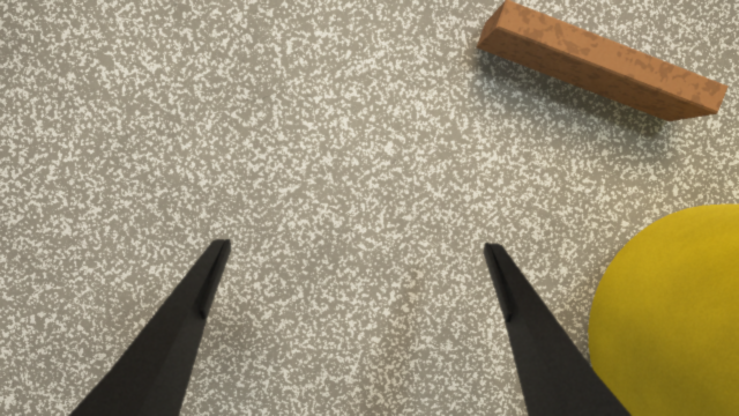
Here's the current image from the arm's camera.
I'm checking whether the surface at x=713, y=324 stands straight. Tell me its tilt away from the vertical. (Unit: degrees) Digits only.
3
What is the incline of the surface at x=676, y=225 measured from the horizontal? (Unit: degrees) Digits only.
85
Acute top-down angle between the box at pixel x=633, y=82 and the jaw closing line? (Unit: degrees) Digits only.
19
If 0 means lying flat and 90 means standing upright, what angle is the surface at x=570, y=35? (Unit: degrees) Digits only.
0
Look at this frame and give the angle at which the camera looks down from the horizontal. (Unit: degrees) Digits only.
85
